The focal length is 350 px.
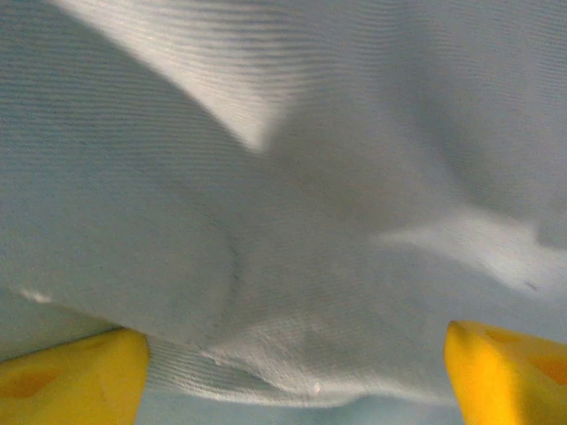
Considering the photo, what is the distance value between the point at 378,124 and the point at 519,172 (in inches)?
2.38

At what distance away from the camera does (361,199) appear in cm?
10.3

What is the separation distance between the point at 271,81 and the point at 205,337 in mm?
65

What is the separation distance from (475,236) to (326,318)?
65mm

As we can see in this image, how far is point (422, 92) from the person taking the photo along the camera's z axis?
98 mm

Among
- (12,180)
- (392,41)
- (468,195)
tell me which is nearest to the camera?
(12,180)

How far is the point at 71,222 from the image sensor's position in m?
0.073

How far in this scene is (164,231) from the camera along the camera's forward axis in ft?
0.271

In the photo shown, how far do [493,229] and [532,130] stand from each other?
3.6cm

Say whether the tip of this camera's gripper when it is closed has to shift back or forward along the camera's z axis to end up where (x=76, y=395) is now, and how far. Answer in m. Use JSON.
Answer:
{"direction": "back", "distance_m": 0.028}

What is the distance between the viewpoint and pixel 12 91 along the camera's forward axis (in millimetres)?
68

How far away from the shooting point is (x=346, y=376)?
0.344 feet

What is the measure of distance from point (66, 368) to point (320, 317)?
6.3cm

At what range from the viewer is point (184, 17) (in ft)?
0.223

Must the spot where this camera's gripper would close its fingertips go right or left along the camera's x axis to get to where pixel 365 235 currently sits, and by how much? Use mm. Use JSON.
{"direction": "right", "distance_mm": 23}

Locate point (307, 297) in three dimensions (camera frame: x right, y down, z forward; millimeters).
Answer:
(6, 24, 100)

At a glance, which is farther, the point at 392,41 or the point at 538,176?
the point at 538,176

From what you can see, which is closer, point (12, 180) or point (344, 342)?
point (12, 180)

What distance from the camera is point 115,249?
0.078 meters

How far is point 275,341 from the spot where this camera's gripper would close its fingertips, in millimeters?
6

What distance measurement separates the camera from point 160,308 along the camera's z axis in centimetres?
8.3

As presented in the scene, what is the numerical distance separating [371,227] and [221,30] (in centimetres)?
7.0

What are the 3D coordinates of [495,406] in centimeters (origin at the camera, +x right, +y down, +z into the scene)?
(4.3, 4.0, 7.2)

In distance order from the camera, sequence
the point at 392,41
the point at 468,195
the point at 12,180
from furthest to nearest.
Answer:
1. the point at 468,195
2. the point at 392,41
3. the point at 12,180

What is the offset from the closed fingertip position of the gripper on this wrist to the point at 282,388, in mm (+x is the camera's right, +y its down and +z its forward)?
(-3, 15, 6)

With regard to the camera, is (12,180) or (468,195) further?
(468,195)

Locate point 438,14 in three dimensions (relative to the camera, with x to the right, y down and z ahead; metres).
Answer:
(0.040, -0.053, 0.092)
